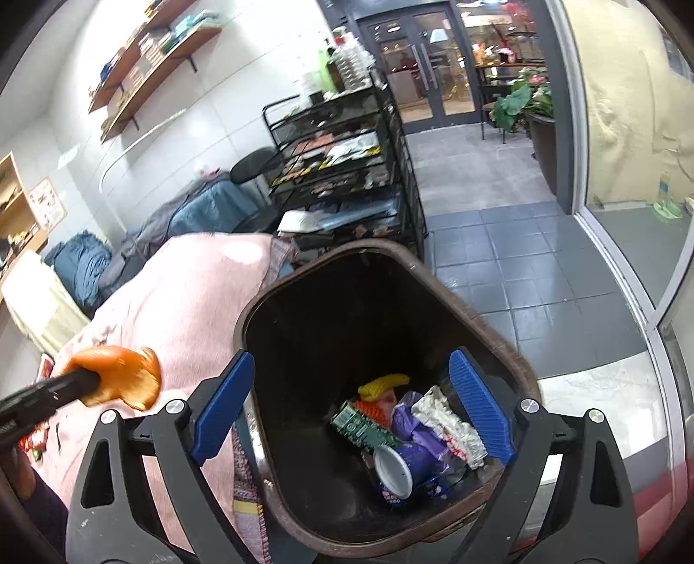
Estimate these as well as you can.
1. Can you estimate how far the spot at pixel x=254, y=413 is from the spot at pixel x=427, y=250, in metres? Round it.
It comes to 1.25 metres.
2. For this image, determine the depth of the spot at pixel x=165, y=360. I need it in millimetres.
Close to 204 millimetres.
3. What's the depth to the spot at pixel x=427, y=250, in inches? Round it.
Roughly 52 inches.
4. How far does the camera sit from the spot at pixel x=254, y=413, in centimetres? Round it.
Roughly 19 centimetres.
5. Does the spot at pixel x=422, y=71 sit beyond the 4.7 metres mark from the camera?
No.
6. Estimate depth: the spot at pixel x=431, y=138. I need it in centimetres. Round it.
Close to 312 centimetres.
